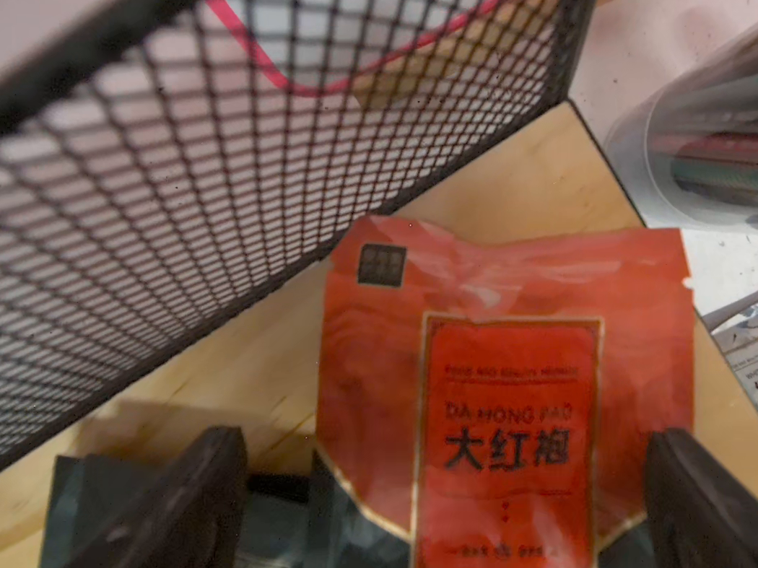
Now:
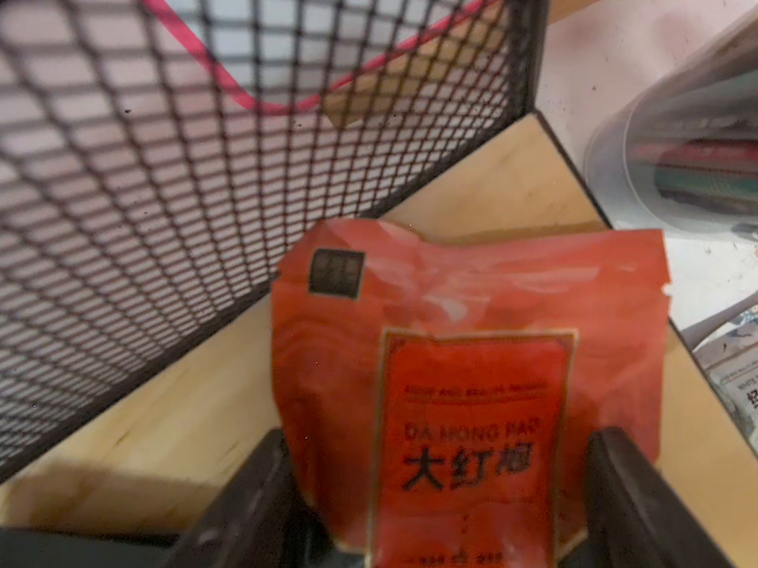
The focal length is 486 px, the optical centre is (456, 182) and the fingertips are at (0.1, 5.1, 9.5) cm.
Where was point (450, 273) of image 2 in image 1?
[484, 265]
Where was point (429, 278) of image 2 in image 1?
[465, 270]
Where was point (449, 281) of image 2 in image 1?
[483, 273]
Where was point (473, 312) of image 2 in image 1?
[506, 299]
